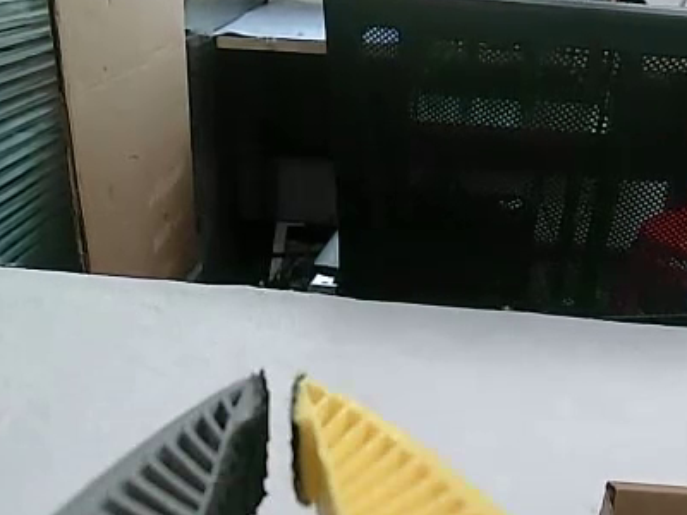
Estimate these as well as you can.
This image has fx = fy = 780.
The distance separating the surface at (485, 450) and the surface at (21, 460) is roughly 8.1 inches.
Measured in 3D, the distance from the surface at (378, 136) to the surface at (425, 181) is 2.2 inches.
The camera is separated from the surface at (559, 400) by 15.7 inches.
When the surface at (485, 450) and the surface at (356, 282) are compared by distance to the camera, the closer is the surface at (485, 450).
